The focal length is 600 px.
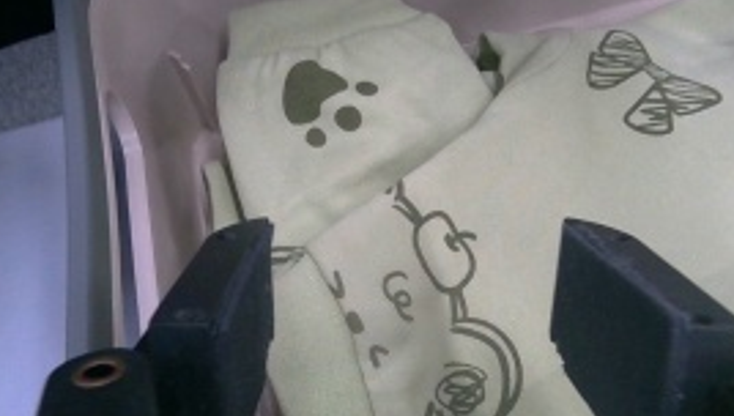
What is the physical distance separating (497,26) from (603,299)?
18.4cm

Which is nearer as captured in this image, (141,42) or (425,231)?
(425,231)

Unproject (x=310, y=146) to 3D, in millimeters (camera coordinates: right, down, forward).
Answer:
(-16, -18, 173)

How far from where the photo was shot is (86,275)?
0.112 meters

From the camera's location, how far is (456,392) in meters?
0.153

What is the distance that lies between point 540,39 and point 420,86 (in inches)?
2.09

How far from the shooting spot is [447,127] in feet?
0.597

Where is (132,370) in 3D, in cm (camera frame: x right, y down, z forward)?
(-2.6, 1.8, 6.5)

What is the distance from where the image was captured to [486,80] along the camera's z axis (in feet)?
0.660

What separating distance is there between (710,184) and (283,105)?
129 mm

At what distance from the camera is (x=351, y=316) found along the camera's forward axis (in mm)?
144

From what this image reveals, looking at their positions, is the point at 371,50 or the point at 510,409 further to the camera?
the point at 371,50

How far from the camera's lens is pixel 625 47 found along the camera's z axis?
205 mm

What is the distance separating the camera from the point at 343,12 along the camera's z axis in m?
0.192

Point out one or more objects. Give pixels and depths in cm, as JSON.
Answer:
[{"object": "garment", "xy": [628, 149], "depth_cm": 18.6}]

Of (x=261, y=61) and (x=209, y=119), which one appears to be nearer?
(x=261, y=61)

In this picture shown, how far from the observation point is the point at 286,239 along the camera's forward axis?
6.38 inches

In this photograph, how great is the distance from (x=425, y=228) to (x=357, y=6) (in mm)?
80
